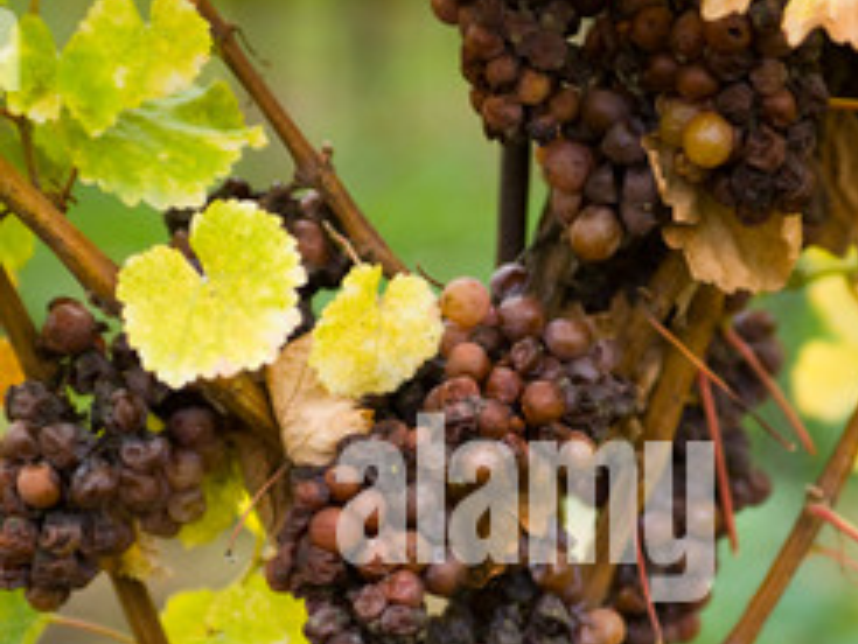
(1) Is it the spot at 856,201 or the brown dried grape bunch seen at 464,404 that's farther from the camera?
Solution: The spot at 856,201
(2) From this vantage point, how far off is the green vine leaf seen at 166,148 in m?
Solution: 0.844 m
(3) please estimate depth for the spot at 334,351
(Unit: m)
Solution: 0.823 m
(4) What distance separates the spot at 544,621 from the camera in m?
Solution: 0.852 m
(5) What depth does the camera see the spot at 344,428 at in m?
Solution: 0.829 m
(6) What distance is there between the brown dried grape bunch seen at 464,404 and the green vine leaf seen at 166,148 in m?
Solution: 0.132 m
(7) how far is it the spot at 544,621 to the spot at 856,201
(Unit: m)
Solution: 0.212 m
